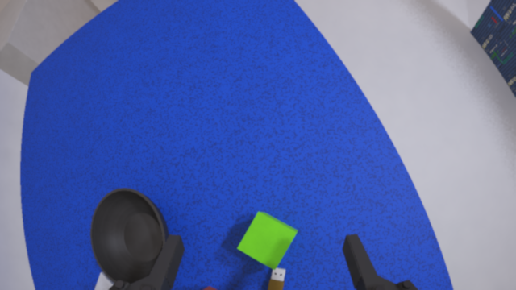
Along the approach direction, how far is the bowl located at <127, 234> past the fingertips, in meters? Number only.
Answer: 0.088
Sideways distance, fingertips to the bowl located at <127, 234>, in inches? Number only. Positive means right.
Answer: -6.3
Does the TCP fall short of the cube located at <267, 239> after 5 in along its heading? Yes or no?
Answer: no
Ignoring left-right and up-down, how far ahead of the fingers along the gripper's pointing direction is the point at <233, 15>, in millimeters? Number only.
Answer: 274
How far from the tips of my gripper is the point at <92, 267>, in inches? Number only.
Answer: 11.0
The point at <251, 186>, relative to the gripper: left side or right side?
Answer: left
